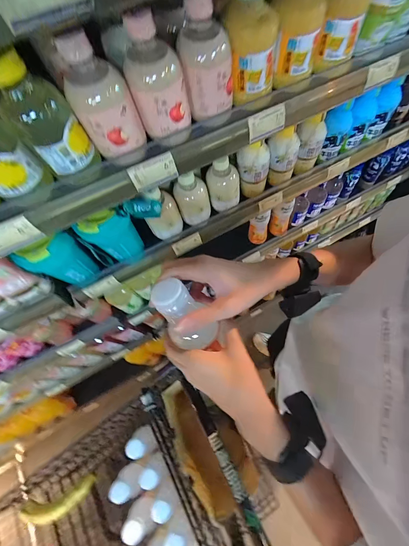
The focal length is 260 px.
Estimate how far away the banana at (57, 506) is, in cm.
66.9
